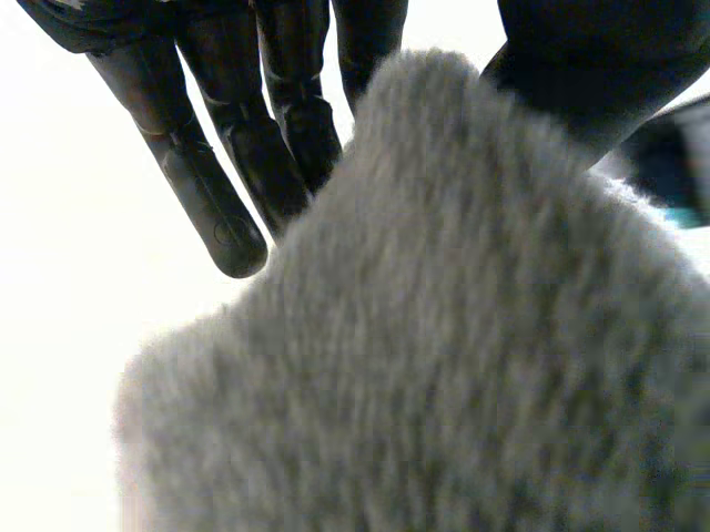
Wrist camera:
Operator: Is pixel (32, 227) in excess of 90 centimeters from the lens?
Robot: nope
Operator: Compare the depth of pixel (153, 233) and pixel (68, 432). Which is farther? Use a full sentence.
Robot: In this photo, of pixel (153, 233) and pixel (68, 432), the more distant one is pixel (153, 233).
Operator: How far is pixel (88, 282) from where the picture was taken? Use a full sentence.
Robot: Pixel (88, 282) appears at a camera distance of 54.8 centimeters.
Operator: What depth does the camera see pixel (47, 364) at? Use a full sentence.
Robot: Pixel (47, 364) appears at a camera distance of 51.2 centimeters.
Operator: Give me the depth of pixel (123, 231). Use a full sentence.
Robot: The estimated depth of pixel (123, 231) from the camera is 58.1 centimeters.
Operator: Find the real distance, not the image one, between pixel (123, 231) and pixel (88, 282). Use a full sentence.
Robot: Pixel (88, 282) lies at a distance from pixel (123, 231) of about 8.0 centimeters.
